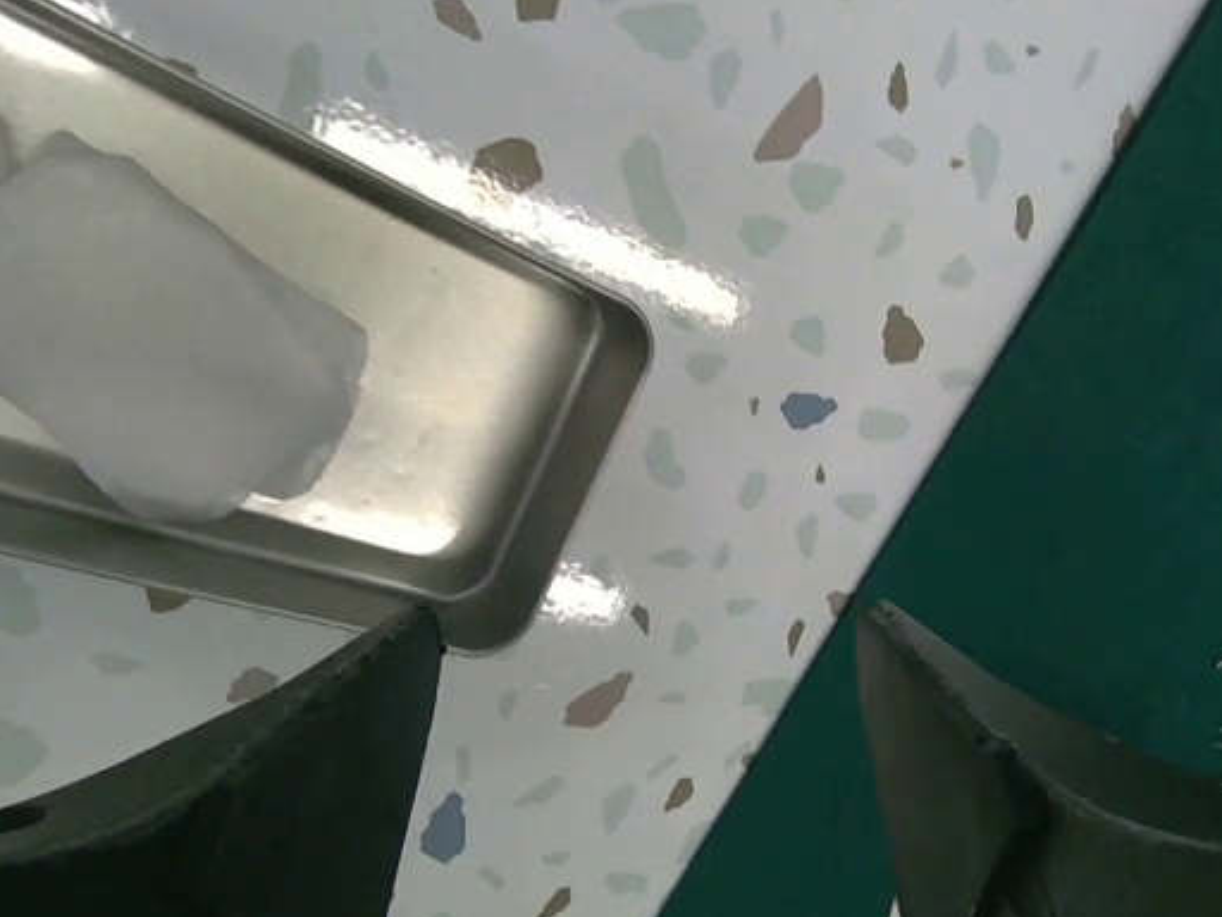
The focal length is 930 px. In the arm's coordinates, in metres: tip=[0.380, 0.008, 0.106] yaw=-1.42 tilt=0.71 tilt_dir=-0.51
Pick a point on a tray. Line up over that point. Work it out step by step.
Tray: at (507, 368)
Spot straight below the gripper: (480, 460)
Error right in the picture ≈ 0.007 m
Error up in the picture ≈ 0.022 m
Picture right, in the arm's axes = (cos(yaw), sin(yaw)) = (cos(-1.42), sin(-1.42)) = (0.150, -0.989)
Picture up, in the arm's axes = (-sin(yaw), cos(yaw)) = (0.989, 0.150)
Move = error right · picture right + error up · picture up = 0.007 · (0.150, -0.989) + 0.022 · (0.989, 0.150) = (0.023, -0.004) m
Target = tip + move = (0.380, 0.008) + (0.023, -0.004) = (0.403, 0.004) m
Distance to move = √(0.023² + (-0.004)²) = 0.023 m
Lined up before moving (within 0.02 m)? 0.023 ≥ 0.02, so no
